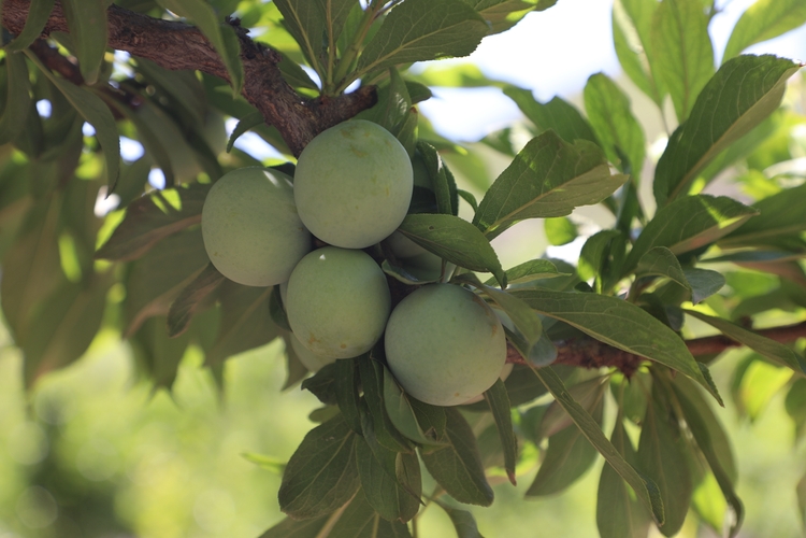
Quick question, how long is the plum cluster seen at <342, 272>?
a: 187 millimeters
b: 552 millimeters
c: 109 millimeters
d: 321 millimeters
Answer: c
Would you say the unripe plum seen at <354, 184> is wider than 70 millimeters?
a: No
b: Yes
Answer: a
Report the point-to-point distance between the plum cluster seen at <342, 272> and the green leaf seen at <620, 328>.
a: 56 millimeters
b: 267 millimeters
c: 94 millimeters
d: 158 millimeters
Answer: c
